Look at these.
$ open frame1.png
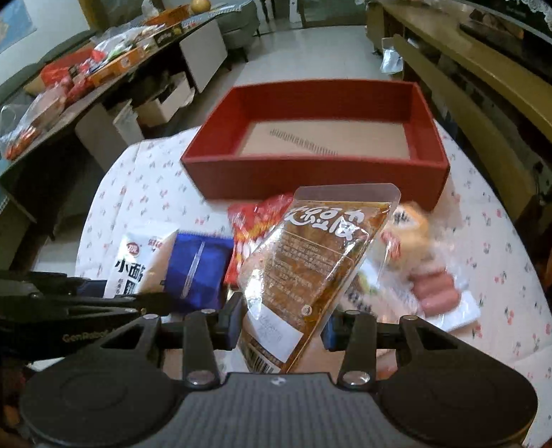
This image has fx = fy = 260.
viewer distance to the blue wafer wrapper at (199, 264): 0.254 meters
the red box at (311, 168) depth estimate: 0.256 meters
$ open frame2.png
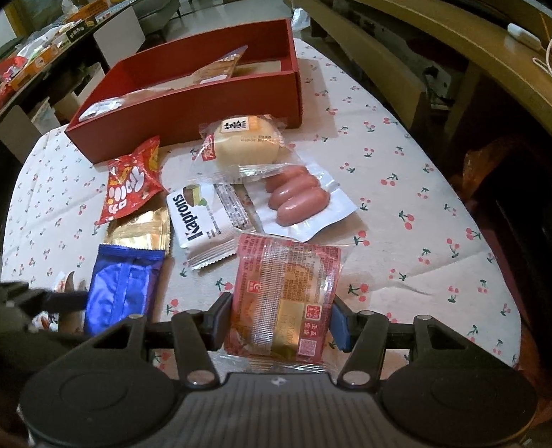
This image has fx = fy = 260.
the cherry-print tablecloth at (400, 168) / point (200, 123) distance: 0.205 meters
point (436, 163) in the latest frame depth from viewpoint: 0.291 meters
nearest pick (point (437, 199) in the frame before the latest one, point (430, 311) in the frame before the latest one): Point (430, 311) in the frame before the latest one
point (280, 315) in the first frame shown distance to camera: 0.116 meters
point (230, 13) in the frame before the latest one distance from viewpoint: 1.211 meters
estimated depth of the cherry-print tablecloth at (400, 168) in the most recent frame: 0.230 meters
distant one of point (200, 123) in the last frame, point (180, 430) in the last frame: Point (200, 123) in the last frame
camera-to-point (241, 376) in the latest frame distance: 0.055 meters
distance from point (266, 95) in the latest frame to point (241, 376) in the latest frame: 0.238 meters
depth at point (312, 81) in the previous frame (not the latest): 0.355 meters
